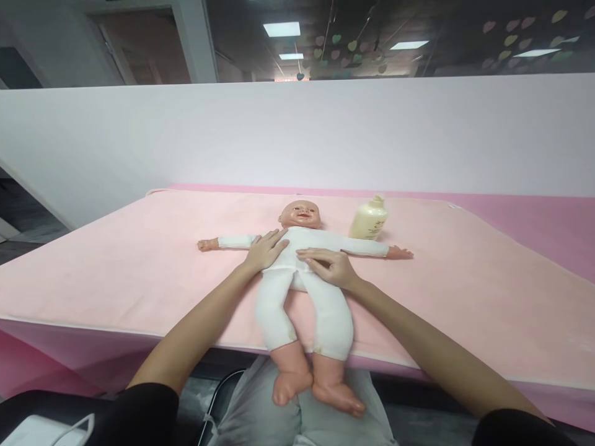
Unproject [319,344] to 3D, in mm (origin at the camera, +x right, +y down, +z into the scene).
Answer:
(29, 216, 263)

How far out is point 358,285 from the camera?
0.334 m

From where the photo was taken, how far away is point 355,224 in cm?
51.8

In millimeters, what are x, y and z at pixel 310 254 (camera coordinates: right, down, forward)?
(23, 78, 363)

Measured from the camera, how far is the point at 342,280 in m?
0.328

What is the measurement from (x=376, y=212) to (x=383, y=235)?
0.431 ft

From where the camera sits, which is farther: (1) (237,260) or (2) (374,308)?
(1) (237,260)

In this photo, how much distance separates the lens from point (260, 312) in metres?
0.301

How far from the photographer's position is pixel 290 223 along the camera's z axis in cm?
49.1

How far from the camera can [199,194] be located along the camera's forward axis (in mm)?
789

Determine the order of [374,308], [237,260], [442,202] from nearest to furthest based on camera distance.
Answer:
[374,308], [237,260], [442,202]

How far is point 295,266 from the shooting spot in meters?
0.371

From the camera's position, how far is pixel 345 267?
13.42 inches

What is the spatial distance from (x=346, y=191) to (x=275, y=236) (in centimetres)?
58.2

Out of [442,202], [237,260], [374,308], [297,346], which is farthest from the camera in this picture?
[442,202]

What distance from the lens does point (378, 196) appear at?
0.455 meters

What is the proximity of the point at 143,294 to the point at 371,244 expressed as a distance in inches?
19.97

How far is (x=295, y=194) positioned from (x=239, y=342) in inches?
27.17

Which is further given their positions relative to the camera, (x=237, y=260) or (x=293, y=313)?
(x=237, y=260)

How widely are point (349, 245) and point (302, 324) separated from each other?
25.0 centimetres

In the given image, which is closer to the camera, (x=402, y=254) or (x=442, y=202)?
(x=402, y=254)

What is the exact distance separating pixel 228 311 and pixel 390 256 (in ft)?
1.286

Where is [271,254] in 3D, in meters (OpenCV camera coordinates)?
(-0.058, 0.090, 0.412)
